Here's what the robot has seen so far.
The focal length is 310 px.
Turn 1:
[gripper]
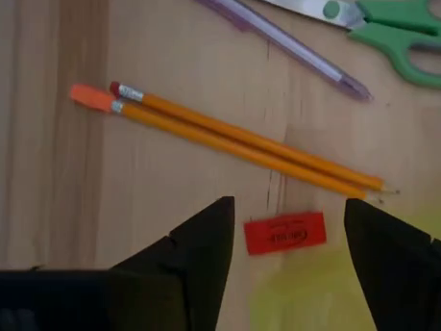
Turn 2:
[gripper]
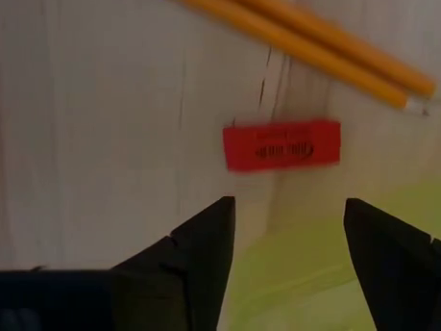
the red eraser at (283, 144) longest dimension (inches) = 2.1
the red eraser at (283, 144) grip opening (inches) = 0.8
